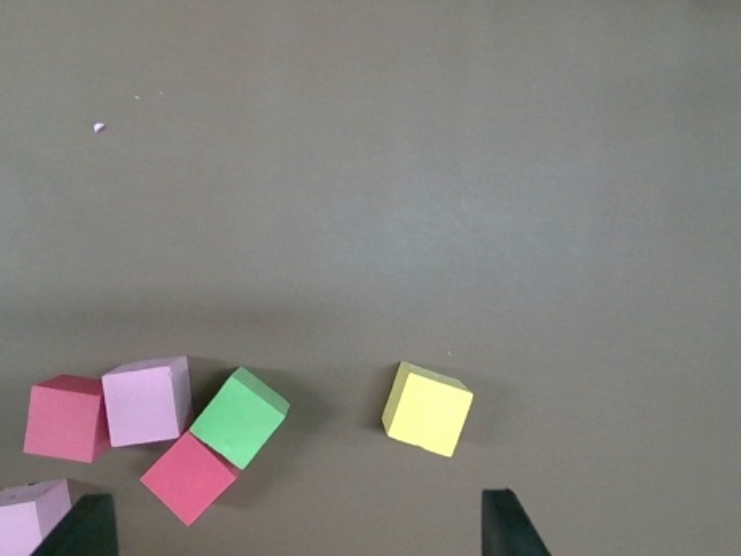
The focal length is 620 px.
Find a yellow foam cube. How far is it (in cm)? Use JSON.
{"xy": [428, 402], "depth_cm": 52.5}
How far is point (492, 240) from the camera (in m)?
0.59
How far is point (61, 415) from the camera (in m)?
0.53
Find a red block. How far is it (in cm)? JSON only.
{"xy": [188, 478], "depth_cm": 53.1}
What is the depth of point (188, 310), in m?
0.59
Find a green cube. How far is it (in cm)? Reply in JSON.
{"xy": [243, 415], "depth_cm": 53.1}
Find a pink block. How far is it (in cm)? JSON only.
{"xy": [68, 426], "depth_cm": 53.2}
